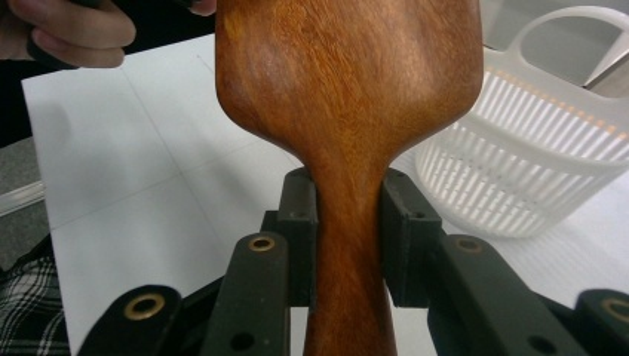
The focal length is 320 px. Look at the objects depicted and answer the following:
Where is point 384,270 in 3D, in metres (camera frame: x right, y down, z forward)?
(0.019, 0.025, 0.085)

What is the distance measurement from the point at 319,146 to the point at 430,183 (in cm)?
21.2

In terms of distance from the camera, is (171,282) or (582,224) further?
(582,224)

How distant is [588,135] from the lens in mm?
234

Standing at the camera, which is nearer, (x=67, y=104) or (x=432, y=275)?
(x=432, y=275)

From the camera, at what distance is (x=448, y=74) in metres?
0.080

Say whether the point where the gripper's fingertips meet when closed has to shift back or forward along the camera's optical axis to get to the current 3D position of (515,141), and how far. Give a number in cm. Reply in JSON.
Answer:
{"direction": "forward", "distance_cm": 7.9}

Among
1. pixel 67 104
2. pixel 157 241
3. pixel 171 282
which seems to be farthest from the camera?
pixel 67 104

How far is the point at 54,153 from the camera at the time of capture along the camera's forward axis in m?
0.312

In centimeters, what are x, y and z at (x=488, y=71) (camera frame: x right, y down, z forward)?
(14.9, -9.0, 27.3)

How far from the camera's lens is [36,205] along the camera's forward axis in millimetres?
1112

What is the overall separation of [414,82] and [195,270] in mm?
212

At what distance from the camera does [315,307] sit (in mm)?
79

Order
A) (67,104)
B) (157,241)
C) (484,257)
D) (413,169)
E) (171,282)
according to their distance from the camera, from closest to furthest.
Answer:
(484,257)
(171,282)
(157,241)
(413,169)
(67,104)

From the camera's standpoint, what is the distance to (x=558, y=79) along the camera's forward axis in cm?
23.7

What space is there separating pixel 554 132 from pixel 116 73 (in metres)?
0.478

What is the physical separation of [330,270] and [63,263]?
0.249 m

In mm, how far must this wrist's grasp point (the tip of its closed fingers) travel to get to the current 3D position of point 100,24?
145

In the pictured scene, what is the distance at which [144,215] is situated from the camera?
26.6cm

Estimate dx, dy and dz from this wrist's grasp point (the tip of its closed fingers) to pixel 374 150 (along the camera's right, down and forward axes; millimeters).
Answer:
(7, -13, -30)

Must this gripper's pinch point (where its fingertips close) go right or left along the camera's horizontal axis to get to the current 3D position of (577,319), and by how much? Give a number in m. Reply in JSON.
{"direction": "right", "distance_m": 0.040}

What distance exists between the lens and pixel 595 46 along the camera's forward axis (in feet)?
4.174

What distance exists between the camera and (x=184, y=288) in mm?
226

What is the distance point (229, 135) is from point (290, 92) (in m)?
0.268

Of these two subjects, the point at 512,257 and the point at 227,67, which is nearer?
the point at 227,67

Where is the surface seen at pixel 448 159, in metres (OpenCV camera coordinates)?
(0.101, -0.014, 0.241)
